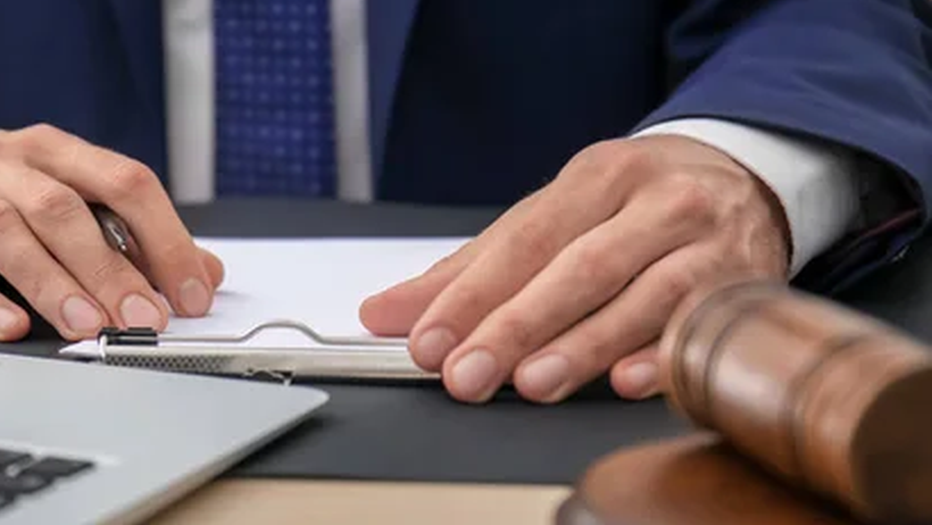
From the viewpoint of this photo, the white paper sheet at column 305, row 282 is 113.7 cm away.
